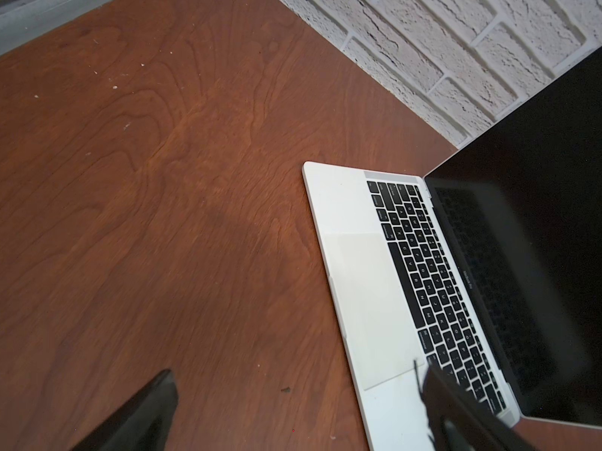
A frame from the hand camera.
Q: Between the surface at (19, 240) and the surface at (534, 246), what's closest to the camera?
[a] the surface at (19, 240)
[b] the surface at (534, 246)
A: [a] the surface at (19, 240)
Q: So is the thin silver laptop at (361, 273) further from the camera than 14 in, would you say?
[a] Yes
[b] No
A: [b] No
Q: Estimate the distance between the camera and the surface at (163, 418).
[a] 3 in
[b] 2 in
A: [a] 3 in
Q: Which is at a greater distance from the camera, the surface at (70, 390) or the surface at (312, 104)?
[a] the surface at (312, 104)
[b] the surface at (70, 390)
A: [a] the surface at (312, 104)
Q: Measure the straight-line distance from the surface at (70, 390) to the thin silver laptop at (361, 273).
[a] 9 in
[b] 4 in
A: [a] 9 in
